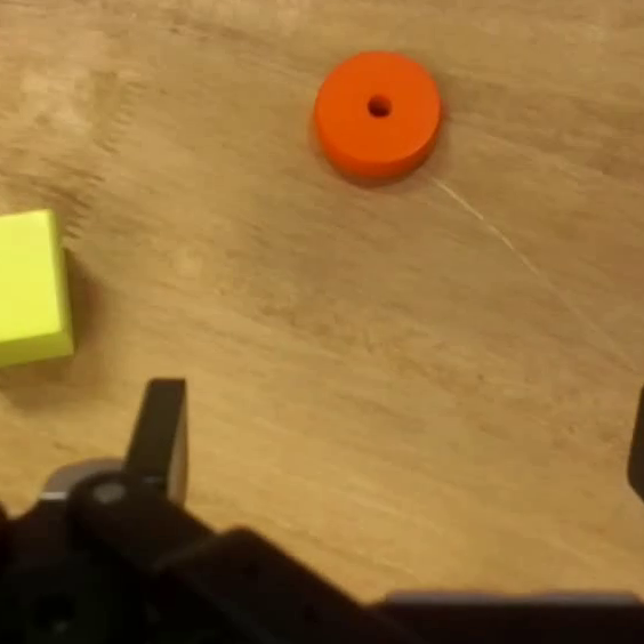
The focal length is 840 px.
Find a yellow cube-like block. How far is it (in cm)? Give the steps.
Pixel: (13, 305)
Opposite edges: (1, 216), (19, 363)
Apparent span = √((19 - 1)² + (363 - 216)²) = 148 px
Actual span ≈ 4.0 cm
Distance = focal length · actual span / apparent span = 840 · 4.0 / 148 = 22.7 cm
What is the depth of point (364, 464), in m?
0.23
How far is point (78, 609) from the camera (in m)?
0.12
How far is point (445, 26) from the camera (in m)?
0.26
